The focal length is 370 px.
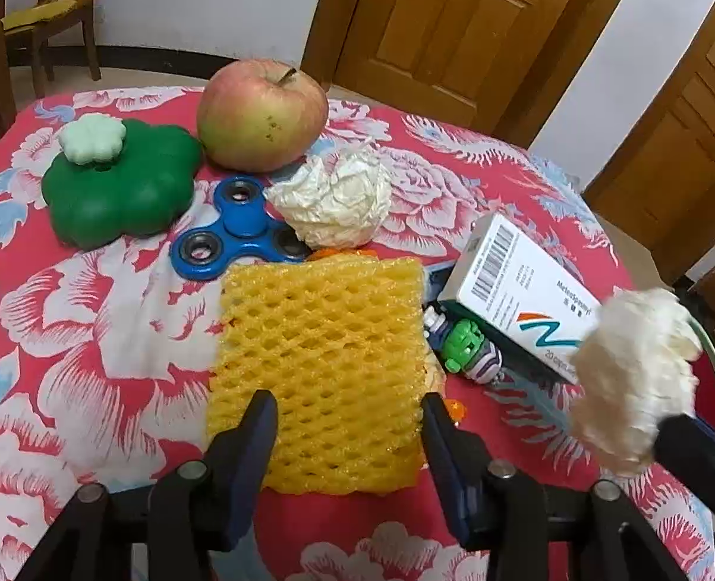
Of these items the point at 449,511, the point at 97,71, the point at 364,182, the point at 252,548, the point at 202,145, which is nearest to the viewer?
the point at 449,511

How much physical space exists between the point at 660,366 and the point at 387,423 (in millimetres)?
94

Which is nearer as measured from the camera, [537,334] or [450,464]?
[450,464]

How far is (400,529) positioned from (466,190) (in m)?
0.23

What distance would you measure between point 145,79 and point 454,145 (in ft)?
5.27

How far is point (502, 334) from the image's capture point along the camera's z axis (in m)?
0.16

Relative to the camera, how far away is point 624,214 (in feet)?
5.33

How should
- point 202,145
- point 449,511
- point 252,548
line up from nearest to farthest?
1. point 449,511
2. point 252,548
3. point 202,145

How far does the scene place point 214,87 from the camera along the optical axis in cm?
15.9

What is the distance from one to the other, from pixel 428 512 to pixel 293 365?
0.08m

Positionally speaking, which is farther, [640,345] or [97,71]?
[97,71]

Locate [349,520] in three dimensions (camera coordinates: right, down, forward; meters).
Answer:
(-0.003, 0.084, 0.115)

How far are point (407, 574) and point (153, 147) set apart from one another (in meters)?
0.23

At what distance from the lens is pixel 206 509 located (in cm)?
6.4

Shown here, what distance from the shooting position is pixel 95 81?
1155mm

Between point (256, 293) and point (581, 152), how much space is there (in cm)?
161.1

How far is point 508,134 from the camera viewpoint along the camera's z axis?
1.35m

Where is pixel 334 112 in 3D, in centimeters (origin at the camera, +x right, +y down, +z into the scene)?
(-1.8, -14.8, 28.0)

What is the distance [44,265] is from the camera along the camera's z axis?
131 mm

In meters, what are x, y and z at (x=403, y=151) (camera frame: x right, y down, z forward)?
(0.036, -0.108, 0.270)

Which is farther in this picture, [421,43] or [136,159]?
[421,43]

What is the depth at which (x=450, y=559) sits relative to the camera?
0.11 meters

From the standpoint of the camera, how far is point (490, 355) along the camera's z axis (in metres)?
0.15
